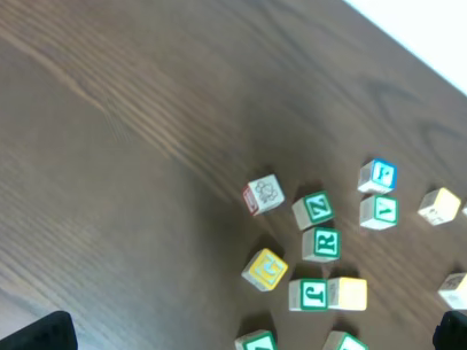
The real-world width of the blue-edged cube seen at 379,172 is close to four centimetres.
The real-world distance between the blue-edged cube seen at 379,172 and the block seen at 266,269 is approximately eighteen centimetres.
Of the pair the block seen at 266,269 and the blue-edged cube seen at 379,172, the one farther out is the blue-edged cube.
The real width of the block seen at 266,269 is roughly three centimetres.
